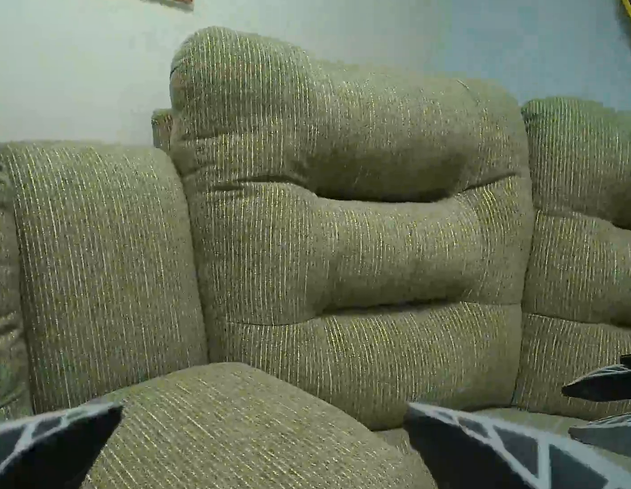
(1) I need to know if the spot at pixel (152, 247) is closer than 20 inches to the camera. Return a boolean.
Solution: false
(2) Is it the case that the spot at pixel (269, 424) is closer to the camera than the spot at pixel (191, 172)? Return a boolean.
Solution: true
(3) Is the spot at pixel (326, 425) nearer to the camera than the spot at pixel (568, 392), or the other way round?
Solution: spot at pixel (568, 392)
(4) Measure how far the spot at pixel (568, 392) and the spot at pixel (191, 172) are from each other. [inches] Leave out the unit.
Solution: 23.5
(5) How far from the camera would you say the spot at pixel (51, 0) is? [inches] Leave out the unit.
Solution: 29.4
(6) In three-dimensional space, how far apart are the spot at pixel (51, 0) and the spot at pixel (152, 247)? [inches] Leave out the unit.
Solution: 21.2
